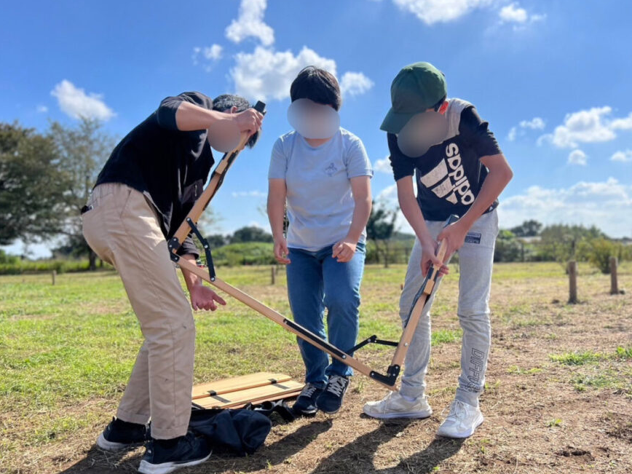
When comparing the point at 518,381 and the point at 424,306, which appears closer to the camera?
the point at 424,306

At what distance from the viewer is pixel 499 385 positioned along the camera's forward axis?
4129mm

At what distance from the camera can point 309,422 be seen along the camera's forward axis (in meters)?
3.50

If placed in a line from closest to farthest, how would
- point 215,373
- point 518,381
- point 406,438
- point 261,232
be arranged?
point 406,438 < point 518,381 < point 215,373 < point 261,232

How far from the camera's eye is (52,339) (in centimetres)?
681

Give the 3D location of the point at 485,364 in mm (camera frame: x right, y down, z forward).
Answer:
(1017, 765, 3195)

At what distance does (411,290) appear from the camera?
3.47 m

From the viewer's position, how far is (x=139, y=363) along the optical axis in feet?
9.99

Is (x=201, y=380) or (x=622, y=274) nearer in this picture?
(x=201, y=380)

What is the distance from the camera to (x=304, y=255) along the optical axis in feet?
12.2

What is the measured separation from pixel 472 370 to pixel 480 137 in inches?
54.1

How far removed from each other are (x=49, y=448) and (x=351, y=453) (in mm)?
1788

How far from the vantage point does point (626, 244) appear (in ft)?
113

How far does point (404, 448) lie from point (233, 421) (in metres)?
0.97

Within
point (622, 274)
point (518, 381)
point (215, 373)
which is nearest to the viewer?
point (518, 381)

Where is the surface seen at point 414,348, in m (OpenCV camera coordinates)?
(0.64, 0.73, 3.47)

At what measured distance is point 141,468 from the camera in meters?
2.68

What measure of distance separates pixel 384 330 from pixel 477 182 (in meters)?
4.38

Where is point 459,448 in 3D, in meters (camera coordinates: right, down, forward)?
(0.79, 1.16, 2.91)

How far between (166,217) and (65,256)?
44221 mm

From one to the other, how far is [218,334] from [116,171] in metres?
4.67

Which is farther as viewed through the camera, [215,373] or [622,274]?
[622,274]

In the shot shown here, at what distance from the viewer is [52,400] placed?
13.5 feet
